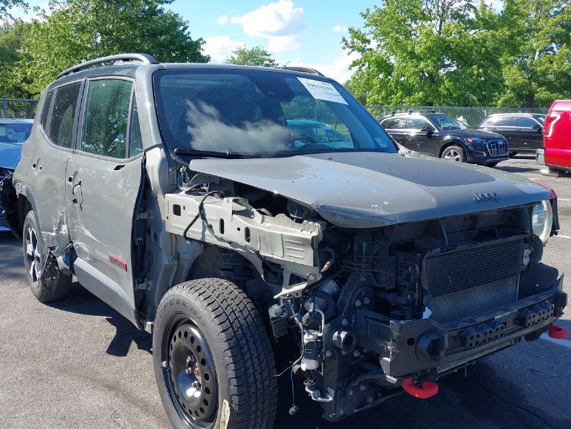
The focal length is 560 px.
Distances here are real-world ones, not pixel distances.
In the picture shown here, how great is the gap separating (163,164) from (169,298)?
758 millimetres

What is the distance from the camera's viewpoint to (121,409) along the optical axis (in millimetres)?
3403

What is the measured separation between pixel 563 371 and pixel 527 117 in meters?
19.2

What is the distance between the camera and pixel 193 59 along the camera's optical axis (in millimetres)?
27994

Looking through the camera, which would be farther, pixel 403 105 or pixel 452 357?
pixel 403 105

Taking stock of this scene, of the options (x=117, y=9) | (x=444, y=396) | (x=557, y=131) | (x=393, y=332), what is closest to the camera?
(x=393, y=332)

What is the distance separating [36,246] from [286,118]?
288 cm

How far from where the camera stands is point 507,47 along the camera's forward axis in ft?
121

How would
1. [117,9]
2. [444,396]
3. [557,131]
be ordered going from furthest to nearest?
[117,9], [557,131], [444,396]

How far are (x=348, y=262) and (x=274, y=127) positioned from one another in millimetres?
1372

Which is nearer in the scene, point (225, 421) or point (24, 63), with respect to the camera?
point (225, 421)

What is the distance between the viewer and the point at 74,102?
4502mm

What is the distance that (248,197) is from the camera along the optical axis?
9.55 feet

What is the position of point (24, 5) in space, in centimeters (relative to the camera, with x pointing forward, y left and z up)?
(2949, 1365, 1093)

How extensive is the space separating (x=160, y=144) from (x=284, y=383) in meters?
1.73

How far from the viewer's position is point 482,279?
9.54 feet

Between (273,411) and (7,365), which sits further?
(7,365)

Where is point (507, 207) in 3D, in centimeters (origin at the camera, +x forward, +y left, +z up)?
(278, -111, 4)

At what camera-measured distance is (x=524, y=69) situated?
42.3 metres

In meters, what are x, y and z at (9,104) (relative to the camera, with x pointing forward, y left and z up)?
(19.66, 9.63, 3.83)

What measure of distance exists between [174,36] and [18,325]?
76.9 feet

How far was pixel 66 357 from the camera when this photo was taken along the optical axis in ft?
13.6

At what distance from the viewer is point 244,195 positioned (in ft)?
9.61
